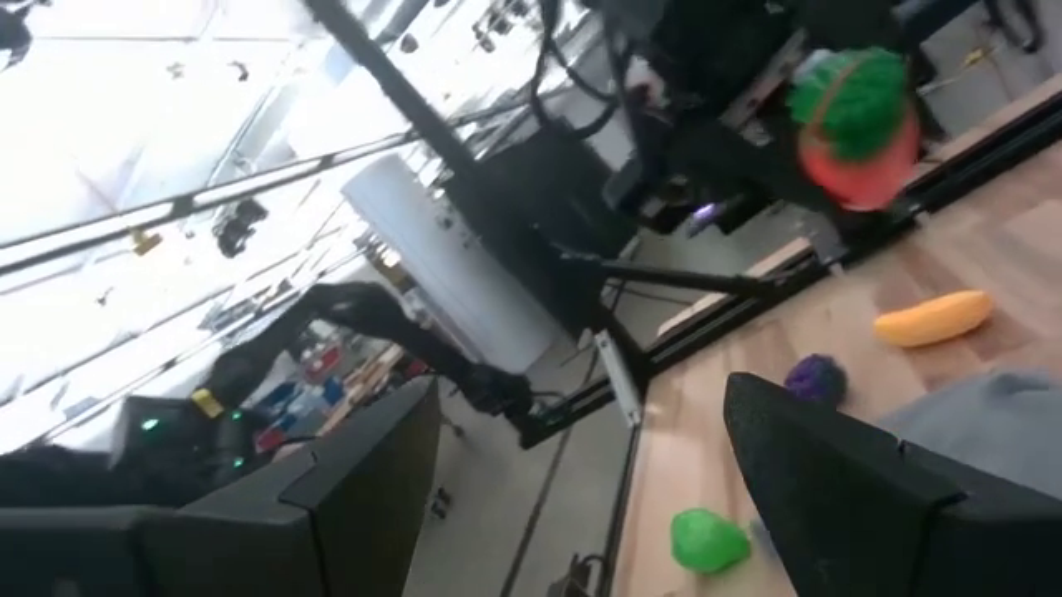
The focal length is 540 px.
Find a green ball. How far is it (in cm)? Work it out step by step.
Position in the image: (709, 539)
Edges: (672, 541), (749, 541)
Apparent size = 749 - 672 = 77 px
Actual size ≈ 6.0 cm
Distance = focal length × actual size / apparent size = 540 × 6.0 / 77 = 42.1 cm
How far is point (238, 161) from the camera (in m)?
3.96
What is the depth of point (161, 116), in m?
3.30
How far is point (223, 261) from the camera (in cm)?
452.3
